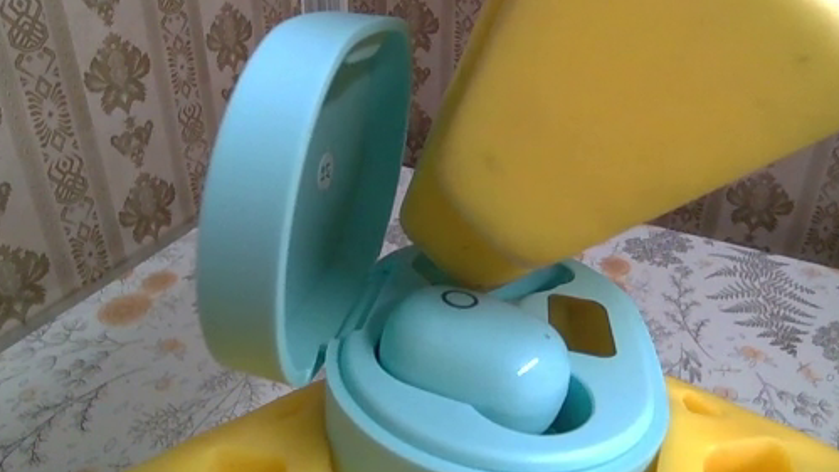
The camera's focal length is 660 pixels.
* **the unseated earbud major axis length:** 0.022 m.
